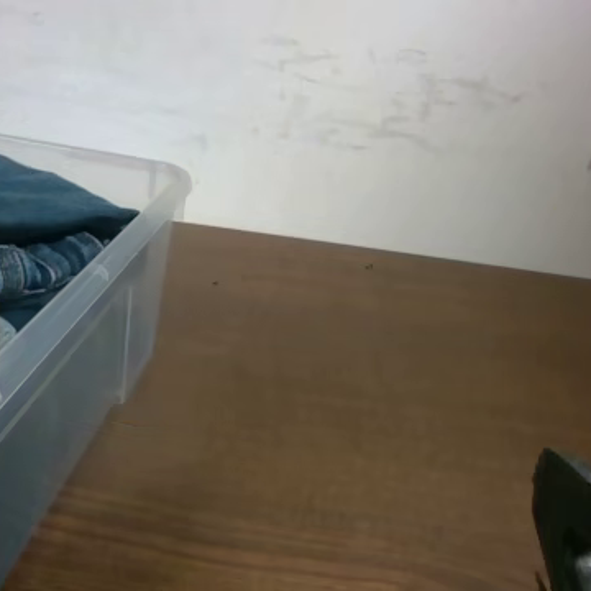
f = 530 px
Forward gap along the gripper's axis between gripper tips and the container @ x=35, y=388? Give it in inches. 3.2 in
Could you tell me how far to the left or right the container is from the fingers? Give it in inches. left: 2.7 in
